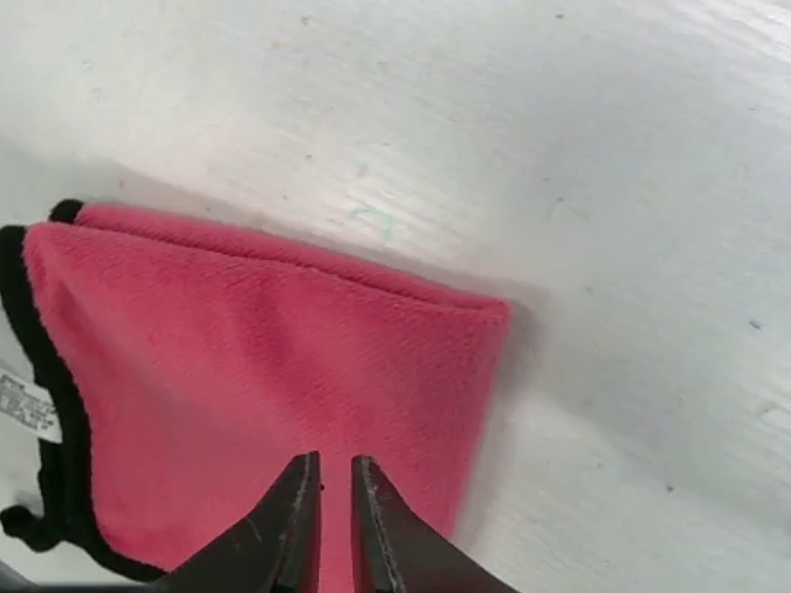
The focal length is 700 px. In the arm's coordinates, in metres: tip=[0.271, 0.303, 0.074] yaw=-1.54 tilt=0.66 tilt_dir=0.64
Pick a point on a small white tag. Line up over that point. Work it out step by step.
Small white tag: pixel (24, 401)
Spot straight below the gripper: (404, 402)
Gap right in the picture ≈ -0.164 m
Gap up in the picture ≈ -0.031 m
Picture right, in the arm's axes = (cos(yaw), sin(yaw)) = (cos(-1.54), sin(-1.54)) = (0.031, -1.000)
Picture up, in the arm's axes = (-sin(yaw), cos(yaw)) = (1.000, 0.031)
Move = gap right × picture right + gap up × picture up = -0.164 × (0.031, -1.000) + (-0.031) × (1.000, 0.031) = (-0.036, 0.163) m
Goal = tip + move = (0.271, 0.303) + (-0.036, 0.163) = (0.235, 0.466) m
Distance to move = √((-0.036)² + 0.163²) = 0.167 m
Lined up before moving (within 0.02 m)? 0.167 ≥ 0.02, so no
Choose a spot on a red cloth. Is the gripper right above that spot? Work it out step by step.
Red cloth: pixel (225, 349)
Spot straight below the gripper: (404, 402)
Gap right in the picture ≈ -0.049 m
Gap up in the picture ≈ 0.012 m
Picture right, in the arm's axes = (cos(yaw), sin(yaw)) = (cos(-1.54), sin(-1.54)) = (0.031, -1.000)
Picture up, in the arm's axes = (-sin(yaw), cos(yaw)) = (1.000, 0.031)
Move = gap right × picture right + gap up × picture up = -0.049 × (0.031, -1.000) + 0.012 × (1.000, 0.031) = (0.010, 0.049) m
Goal = tip + move = (0.271, 0.303) + (0.010, 0.049) = (0.281, 0.352) m
Distance to move = √(0.010² + 0.049²) = 0.050 m
Lined up (within 0.02 m)? 0.050 ≥ 0.02, so no
